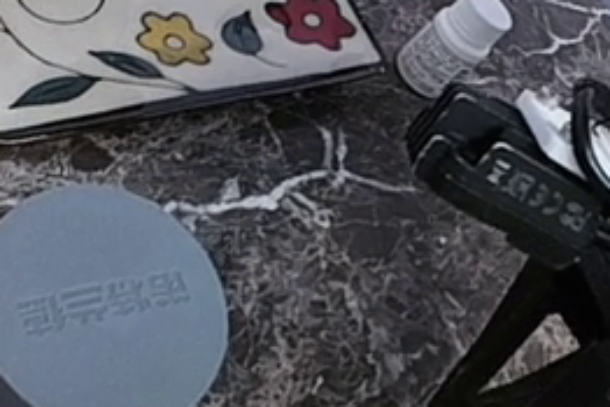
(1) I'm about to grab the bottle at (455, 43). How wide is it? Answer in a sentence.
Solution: The bottle at (455, 43) is approximately 3.2 cm in width.
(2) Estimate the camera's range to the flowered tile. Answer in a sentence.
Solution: The flowered tile has a depth from the camera of 32.3 cm.
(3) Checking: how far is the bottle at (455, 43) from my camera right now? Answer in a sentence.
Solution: The photo places the bottle at (455, 43) at a depth of 38.5 cm.
